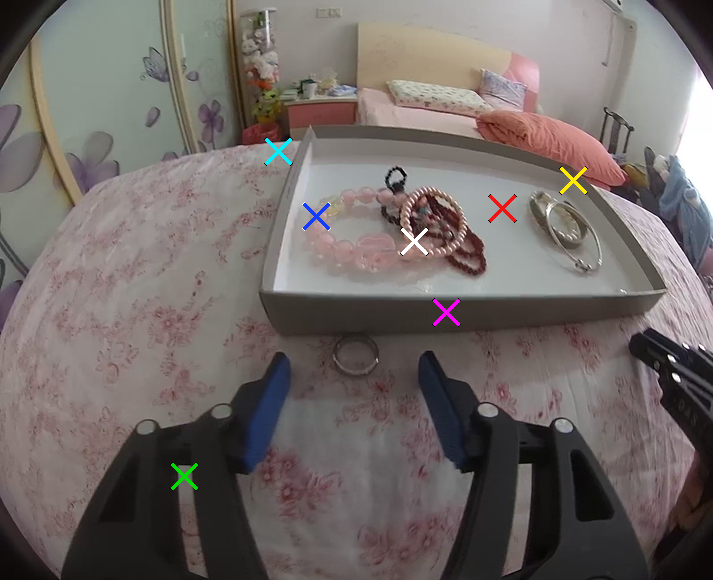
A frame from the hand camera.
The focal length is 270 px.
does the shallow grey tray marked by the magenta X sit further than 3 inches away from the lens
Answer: Yes
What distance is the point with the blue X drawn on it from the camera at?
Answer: 7.0 inches
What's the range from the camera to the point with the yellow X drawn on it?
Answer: 9.7 inches
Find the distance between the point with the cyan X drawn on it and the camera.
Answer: 10.8 inches
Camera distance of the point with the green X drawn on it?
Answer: 3.4 inches
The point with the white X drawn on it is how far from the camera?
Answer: 6.1 inches
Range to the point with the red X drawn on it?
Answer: 8.4 inches
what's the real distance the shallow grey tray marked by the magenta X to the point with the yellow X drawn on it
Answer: 12.2 inches
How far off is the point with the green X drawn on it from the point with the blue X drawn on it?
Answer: 6.8 inches
